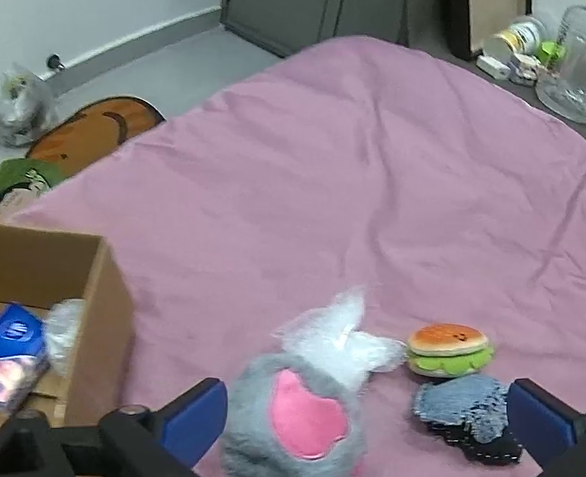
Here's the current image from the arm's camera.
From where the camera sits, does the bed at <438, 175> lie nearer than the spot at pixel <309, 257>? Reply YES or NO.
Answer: NO.
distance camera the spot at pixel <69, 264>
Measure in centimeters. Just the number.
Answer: 28.6
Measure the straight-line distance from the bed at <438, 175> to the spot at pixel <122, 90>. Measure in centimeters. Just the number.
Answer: 110.1
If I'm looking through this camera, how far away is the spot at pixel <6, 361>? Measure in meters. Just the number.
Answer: 0.269
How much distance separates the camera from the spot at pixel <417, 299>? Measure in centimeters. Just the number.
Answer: 35.8
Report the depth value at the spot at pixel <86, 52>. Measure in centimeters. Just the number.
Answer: 124.3
